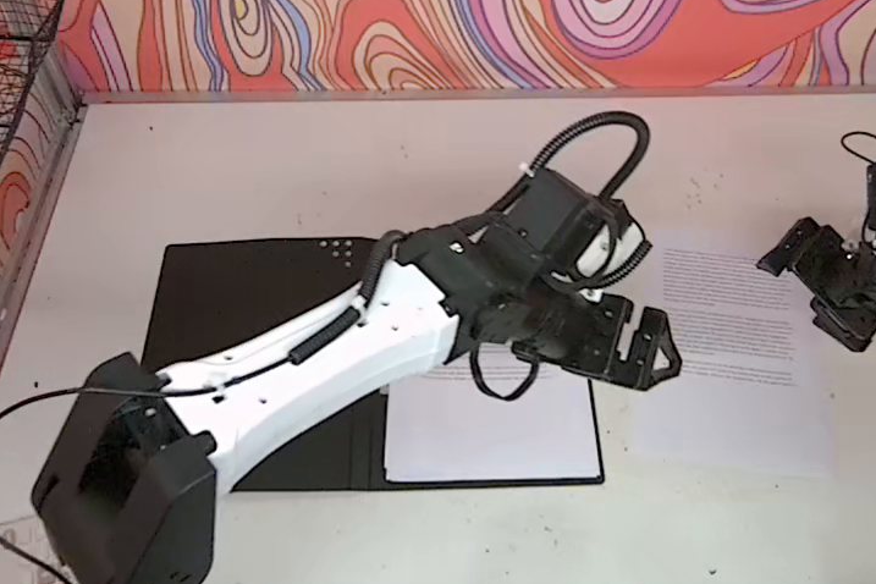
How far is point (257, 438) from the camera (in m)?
0.48
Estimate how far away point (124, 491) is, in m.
0.48
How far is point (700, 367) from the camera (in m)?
0.98
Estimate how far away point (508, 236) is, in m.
0.64
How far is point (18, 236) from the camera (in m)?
1.14
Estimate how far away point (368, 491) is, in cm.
88.6
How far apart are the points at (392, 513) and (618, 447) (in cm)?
23.8
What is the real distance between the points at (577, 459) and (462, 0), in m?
0.59
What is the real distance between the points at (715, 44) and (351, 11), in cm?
49.9
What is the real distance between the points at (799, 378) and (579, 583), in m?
0.34
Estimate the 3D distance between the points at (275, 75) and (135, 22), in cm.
19.3
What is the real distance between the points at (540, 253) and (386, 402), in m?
0.38
